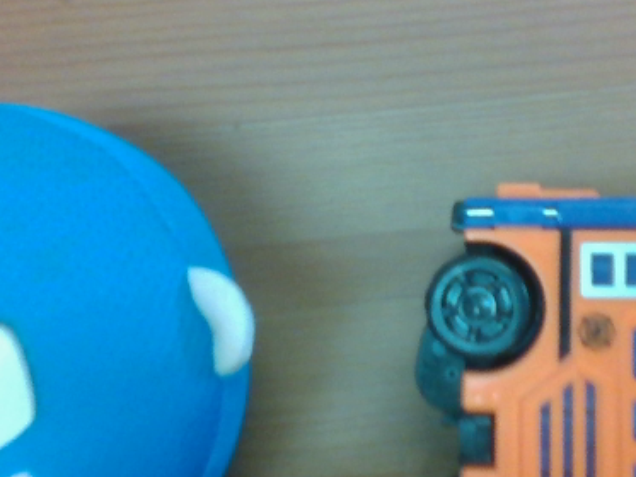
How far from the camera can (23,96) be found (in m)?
0.23

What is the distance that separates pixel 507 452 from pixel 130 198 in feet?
0.24

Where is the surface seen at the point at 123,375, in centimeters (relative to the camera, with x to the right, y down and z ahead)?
(-3.0, 2.1, 16.2)

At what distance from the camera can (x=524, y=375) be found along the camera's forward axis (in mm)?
166

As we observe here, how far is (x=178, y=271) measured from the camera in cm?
16.7

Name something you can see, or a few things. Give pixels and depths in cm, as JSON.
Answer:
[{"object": "toy car", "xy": [607, 436], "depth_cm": 16.2}]

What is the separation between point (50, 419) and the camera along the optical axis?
0.515 feet

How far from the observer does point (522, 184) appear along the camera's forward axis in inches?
7.37

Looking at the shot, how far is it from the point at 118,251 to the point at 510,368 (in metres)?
0.07

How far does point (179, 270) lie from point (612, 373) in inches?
2.81

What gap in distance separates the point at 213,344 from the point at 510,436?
0.166 ft

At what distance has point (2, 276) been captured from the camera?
0.16 metres

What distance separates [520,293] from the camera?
16.6 cm

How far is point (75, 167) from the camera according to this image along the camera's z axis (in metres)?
0.17

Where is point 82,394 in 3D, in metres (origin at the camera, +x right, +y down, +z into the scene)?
(-0.036, 0.024, 0.159)
